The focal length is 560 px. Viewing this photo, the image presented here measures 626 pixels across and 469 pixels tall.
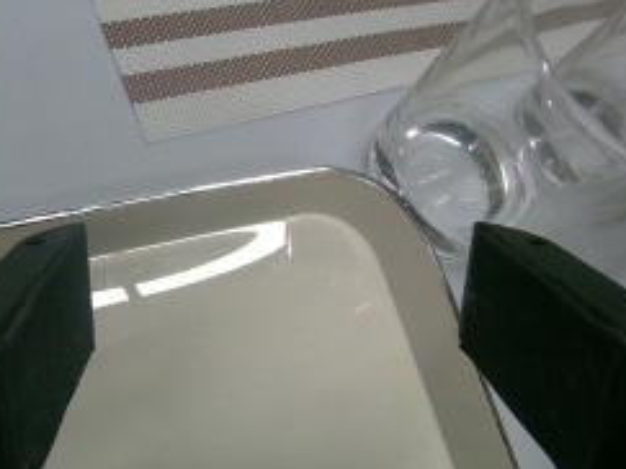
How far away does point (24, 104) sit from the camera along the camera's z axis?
0.165 meters

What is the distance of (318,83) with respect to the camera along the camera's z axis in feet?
0.705

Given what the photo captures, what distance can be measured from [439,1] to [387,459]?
193 mm

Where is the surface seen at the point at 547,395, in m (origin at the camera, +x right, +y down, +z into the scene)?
(0.033, 0.023, 0.086)

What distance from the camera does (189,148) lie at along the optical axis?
184 mm

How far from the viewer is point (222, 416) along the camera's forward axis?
0.159m

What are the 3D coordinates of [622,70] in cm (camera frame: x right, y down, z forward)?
(10.5, -5.6, 20.9)

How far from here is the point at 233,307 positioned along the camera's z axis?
169 mm

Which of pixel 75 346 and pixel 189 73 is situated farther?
pixel 189 73

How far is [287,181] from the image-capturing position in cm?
16.6

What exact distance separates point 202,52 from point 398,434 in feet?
0.474

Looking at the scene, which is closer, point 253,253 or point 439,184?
point 253,253

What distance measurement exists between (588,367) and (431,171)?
15.1cm

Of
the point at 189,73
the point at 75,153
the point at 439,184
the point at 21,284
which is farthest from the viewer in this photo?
the point at 439,184

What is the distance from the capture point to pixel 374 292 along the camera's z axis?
0.614 feet

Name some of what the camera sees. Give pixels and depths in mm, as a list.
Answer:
- shiny steel tray (294,418): 167 mm

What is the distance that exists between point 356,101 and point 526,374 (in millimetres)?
149

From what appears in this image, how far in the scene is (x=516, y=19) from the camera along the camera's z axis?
0.139 metres
